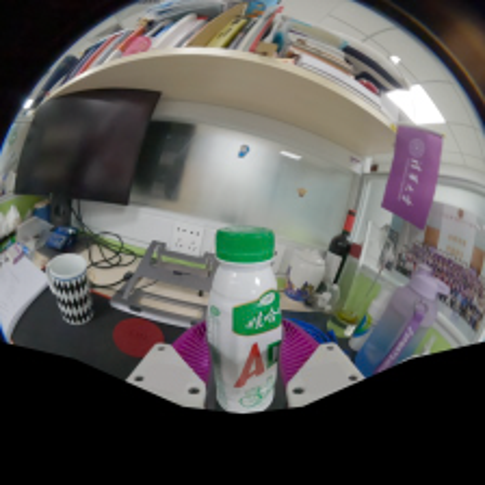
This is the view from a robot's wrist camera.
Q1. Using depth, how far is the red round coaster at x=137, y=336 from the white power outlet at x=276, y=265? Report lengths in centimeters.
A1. Approx. 40.7 cm.

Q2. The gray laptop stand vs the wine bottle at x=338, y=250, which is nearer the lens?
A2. The gray laptop stand.

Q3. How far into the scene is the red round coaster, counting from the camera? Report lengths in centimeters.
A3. Approx. 23.7 cm.

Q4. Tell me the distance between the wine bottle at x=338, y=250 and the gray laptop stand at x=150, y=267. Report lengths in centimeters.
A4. Approx. 48.4 cm.

